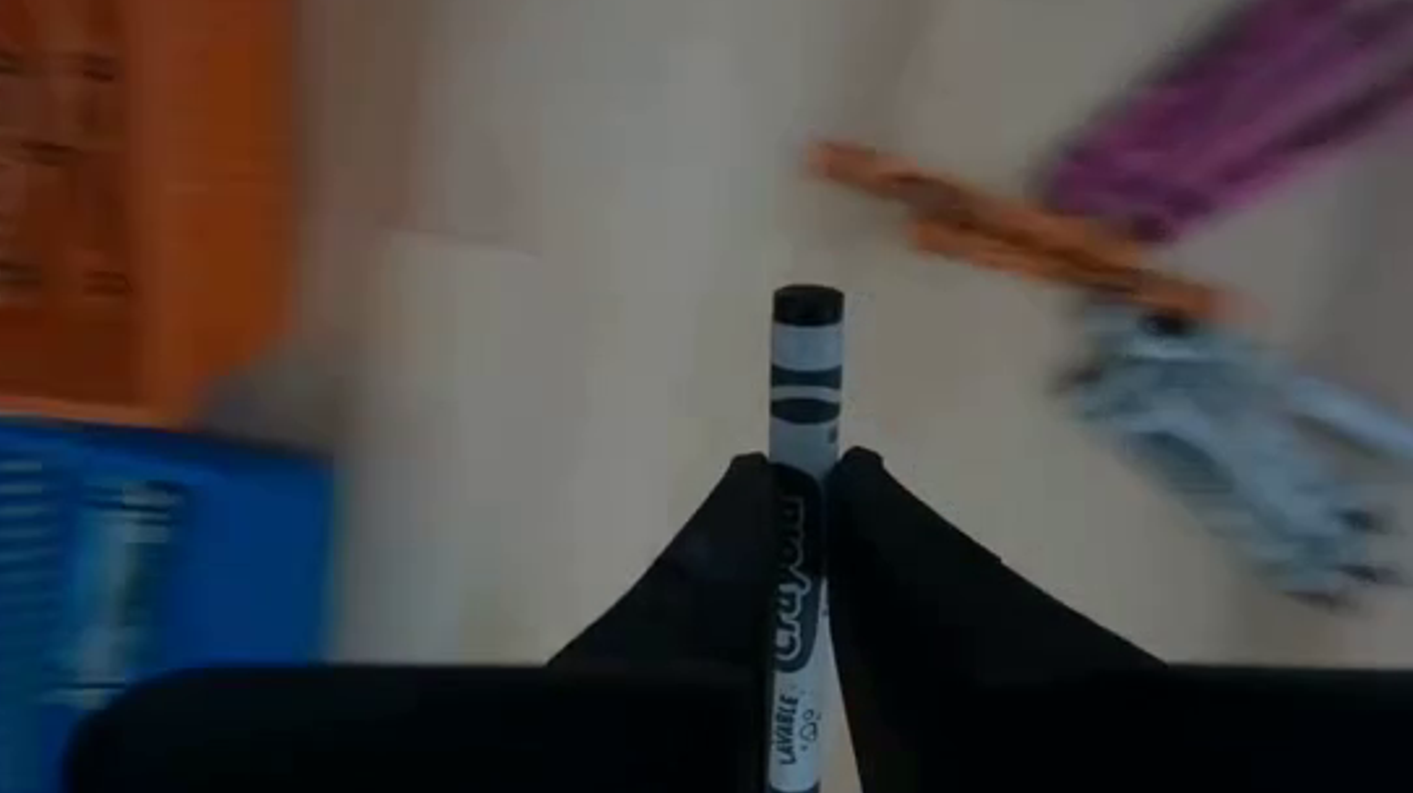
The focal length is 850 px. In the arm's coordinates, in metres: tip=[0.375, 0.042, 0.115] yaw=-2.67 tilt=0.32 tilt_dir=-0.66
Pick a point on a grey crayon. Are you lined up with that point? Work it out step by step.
Grey crayon: at (804, 379)
Where the gripper would land: (817, 387)
Offset right in the picture ≈ 0.001 m
Offset up in the picture ≈ 0.016 m
Picture right, in the arm's axes = (cos(yaw), sin(yaw)) = (cos(-2.67), sin(-2.67)) = (-0.891, -0.454)
Picture up, in the arm's axes = (-sin(yaw), cos(yaw)) = (0.454, -0.891)
Move = offset right × picture right + offset up × picture up = 0.001 × (-0.891, -0.454) + 0.016 × (0.454, -0.891) = (0.006, -0.015) m
Goal = tip + move = (0.375, 0.042) + (0.006, -0.015) = (0.381, 0.027) m
Length of the move = √(0.006² + (-0.015)²) = 0.016 m
Lined up (within 0.02 m)? 0.016 < 0.02, so yes
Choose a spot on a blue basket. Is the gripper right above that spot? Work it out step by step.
Blue basket: at (102, 554)
Where the gripper would land: (817, 387)
Offset right in the picture ≈ -0.216 m
Offset up in the picture ≈ -0.055 m
Picture right, in the arm's axes = (cos(yaw), sin(yaw)) = (cos(-2.67), sin(-2.67)) = (-0.891, -0.454)
Picture up, in the arm's axes = (-sin(yaw), cos(yaw)) = (0.454, -0.891)
Move = offset right × picture right + offset up × picture up = -0.216 × (-0.891, -0.454) + (-0.055) × (0.454, -0.891) = (0.167, 0.147) m
Goal = tip + move = (0.375, 0.042) + (0.167, 0.147) = (0.542, 0.189) m
Length of the move = √(0.167² + 0.147²) = 0.222 m
Lined up (within 0.02 m)? 0.222 ≥ 0.02, so no
